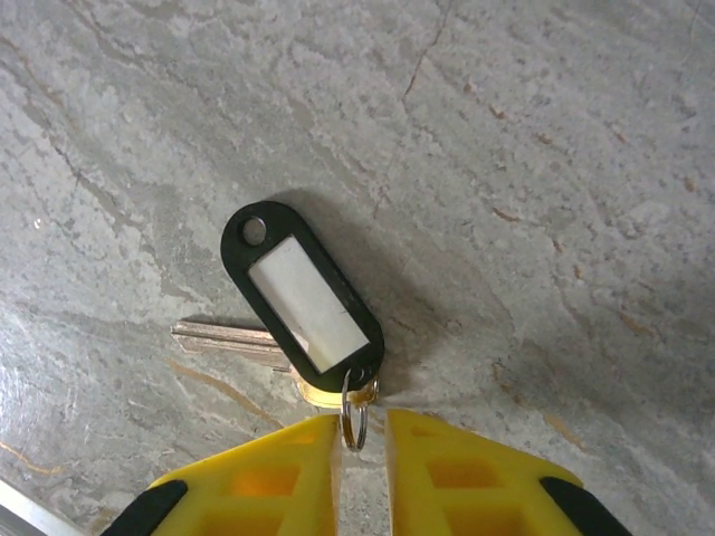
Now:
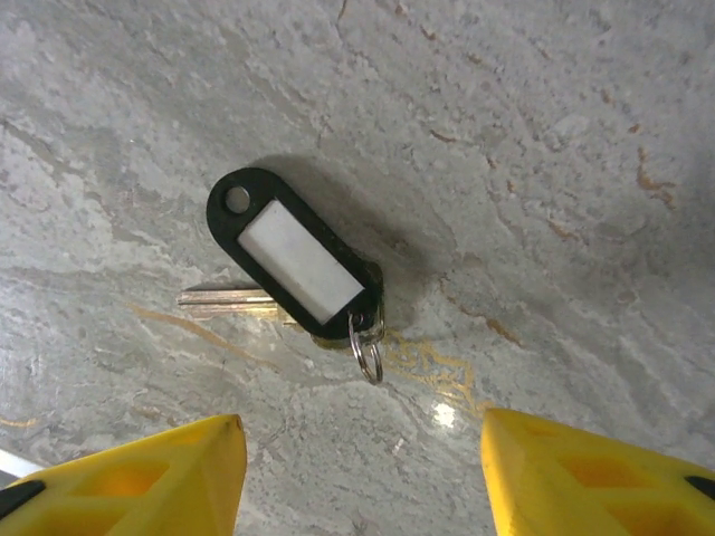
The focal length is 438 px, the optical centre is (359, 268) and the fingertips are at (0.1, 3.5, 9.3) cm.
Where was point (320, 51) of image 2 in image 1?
[384, 124]
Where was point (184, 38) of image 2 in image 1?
[253, 106]
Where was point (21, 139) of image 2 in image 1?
[91, 190]
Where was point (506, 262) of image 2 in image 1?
[569, 354]
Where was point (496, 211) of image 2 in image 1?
[560, 297]
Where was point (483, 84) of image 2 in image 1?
[552, 164]
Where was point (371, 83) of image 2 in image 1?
[434, 157]
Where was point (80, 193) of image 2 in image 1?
[136, 245]
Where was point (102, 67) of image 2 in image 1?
[173, 129]
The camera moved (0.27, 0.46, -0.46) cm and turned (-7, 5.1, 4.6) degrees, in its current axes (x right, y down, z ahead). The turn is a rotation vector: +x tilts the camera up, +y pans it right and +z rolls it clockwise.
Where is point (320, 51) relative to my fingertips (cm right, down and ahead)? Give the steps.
Same point in image 1: (384, 124)
Lens distortion: small
Without the rotation = (384, 124) rotated by (7, -5.1, -4.6) degrees = (331, 62)
Parallax in x = 331 - 320 = 11 px
Pixels from centre = 331 - 359 = -28 px
Depth = (focal length * move right - pixels from centre * move ahead) / parallax = (438 * 0.27 - (-28) * (-0.46)) / 11 = (118.26 - 12.88) / 11 = 105.38 / 11 = 9.6 cm
Right of the camera = (x - centre x) * depth / focal length = (320 - 359) * 9.6 / 438 = -0.9 cm
Down from the camera = (y - centre y) * depth / focal length = (51 - 268) * 9.6 / 438 = -4.8 cm
Offset = (right, down, depth) - fingertips = (-0.9, -4.8, 9.6) - (0.1, 3.5, 9.3) = (-1.0, -8.3, 0.3) cm
Would closing now pinch that exact spot? no
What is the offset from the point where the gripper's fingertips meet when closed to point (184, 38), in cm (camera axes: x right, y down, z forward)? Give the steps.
Same point in image 1: (253, 106)
Lens distortion: small
Without the rotation = (253, 106) rotated by (7, -5.1, -4.6) degrees = (187, 48)
Parallax in y = 48 - 38 = 10 px
Pixels from centre = 48 - 268 = -220 px
Depth = (focal length * move down - pixels from centre * move ahead) / parallax = (438 * 0.46 - (-220) * (-0.46)) / 10 = (201.48 - 101.2) / 10 = 100.28 / 10 = 10.0 cm
Right of the camera = (x - centre x) * depth / focal length = (184 - 359) * 10.0 / 438 = -4.0 cm
Down from the camera = (y - centre y) * depth / focal length = (38 - 268) * 10.0 / 438 = -5.3 cm
Offset = (right, down, depth) - fingertips = (-4.0, -5.3, 10.0) - (0.1, 3.5, 9.3) = (-4.1, -8.8, 0.7) cm
Would closing now pinch that exact spot? no
